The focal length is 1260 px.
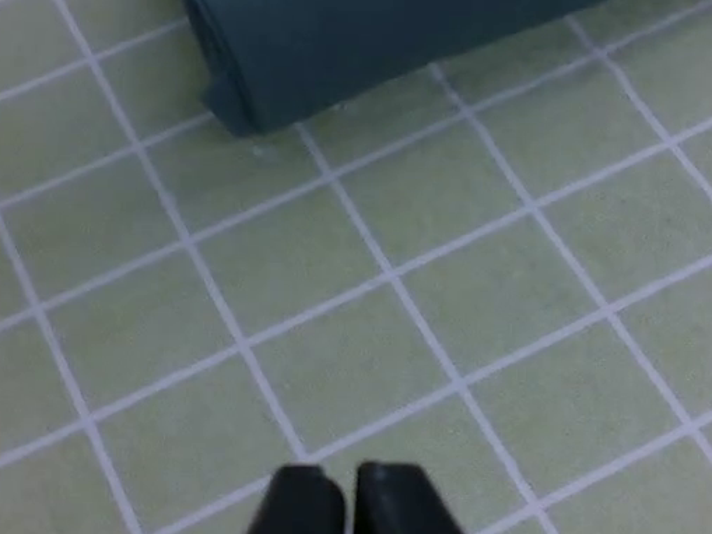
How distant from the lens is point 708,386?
0.344m

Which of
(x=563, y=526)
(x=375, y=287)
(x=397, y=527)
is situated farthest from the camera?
(x=375, y=287)

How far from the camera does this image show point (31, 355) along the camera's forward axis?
0.353 metres

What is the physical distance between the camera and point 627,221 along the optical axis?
0.369 m

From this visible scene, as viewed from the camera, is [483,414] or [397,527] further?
[483,414]

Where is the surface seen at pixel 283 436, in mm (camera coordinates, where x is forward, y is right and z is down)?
(340, -20, 46)

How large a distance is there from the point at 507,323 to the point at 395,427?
4.4 cm

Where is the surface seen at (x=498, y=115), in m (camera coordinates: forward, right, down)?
(0.388, 0.044, -0.047)

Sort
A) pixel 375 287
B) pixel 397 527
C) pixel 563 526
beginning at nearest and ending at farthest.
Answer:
pixel 397 527 < pixel 563 526 < pixel 375 287

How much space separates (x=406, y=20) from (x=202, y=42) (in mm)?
67

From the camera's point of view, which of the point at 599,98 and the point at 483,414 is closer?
the point at 483,414

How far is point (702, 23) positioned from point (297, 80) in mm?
136

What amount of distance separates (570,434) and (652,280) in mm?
53

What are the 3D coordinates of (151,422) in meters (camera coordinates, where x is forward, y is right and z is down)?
(0.343, -0.056, 0.042)

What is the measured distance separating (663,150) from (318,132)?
0.341 feet

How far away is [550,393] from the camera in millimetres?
344

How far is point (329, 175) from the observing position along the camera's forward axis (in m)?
0.379

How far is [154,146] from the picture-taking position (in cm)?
38.6

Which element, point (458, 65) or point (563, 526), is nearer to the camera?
point (563, 526)

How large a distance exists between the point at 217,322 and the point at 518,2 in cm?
13.2

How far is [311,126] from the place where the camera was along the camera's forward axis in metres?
0.388

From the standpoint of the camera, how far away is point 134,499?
13.11 inches

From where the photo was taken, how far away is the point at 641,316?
0.355 m
